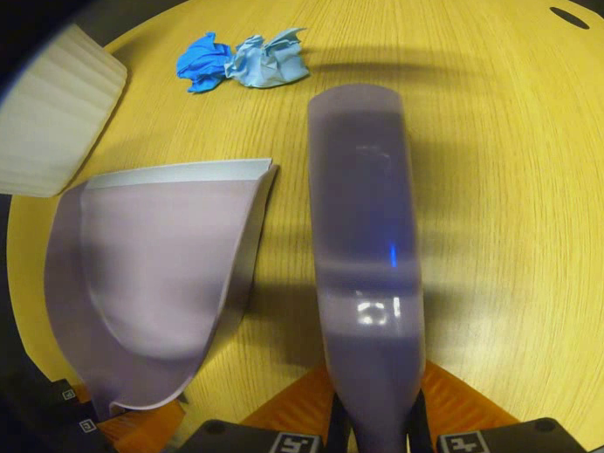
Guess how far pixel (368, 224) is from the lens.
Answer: Around 9.0 cm.
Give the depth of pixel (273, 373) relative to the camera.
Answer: Estimated at 15.9 cm.
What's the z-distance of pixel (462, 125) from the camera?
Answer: The camera is 14.7 cm from pixel (462, 125).
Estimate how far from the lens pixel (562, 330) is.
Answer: 10.7 cm, roughly.
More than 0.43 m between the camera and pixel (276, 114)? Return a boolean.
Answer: false
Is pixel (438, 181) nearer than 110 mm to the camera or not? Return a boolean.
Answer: false
